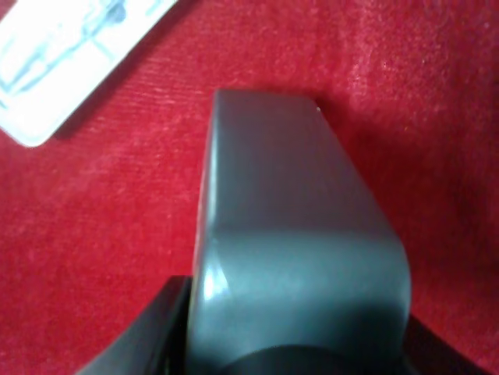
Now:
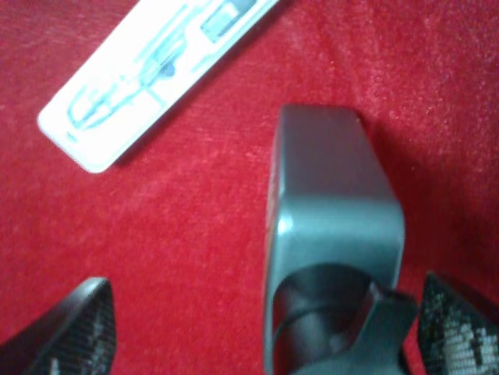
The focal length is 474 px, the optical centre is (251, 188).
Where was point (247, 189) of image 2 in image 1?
hidden
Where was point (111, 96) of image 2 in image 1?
[48, 49]
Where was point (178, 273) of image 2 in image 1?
[140, 263]
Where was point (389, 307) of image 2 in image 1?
moved
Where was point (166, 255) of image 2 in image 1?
[124, 242]
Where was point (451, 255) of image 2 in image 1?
[443, 226]
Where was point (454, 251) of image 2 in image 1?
[448, 221]
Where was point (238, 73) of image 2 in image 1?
[202, 19]
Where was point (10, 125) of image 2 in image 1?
out of view
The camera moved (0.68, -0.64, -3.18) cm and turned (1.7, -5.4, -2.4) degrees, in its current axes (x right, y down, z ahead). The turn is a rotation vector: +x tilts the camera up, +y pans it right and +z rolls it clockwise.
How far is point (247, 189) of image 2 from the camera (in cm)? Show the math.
Same point in image 1: hidden, so can't triangulate
Depth by eye ≈ 23.1 cm
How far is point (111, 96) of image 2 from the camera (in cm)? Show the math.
Same point in image 1: (48, 49)
Lens distortion: small
Without the rotation = (48, 49) rotated by (-1.7, 5.4, 2.4) degrees = (106, 61)
Disparity in y = 61 - 96 = -35 px
Pixels from centre = 61 - 188 = -127 px
Depth = (focal length * move down - pixels from centre * move ahead) / disparity = (474 * (-0.64) - (-127) * (-3.18)) / (-35) = (-303.36 - 403.86) / (-35) = -707.22 / (-35) = 20.2 cm
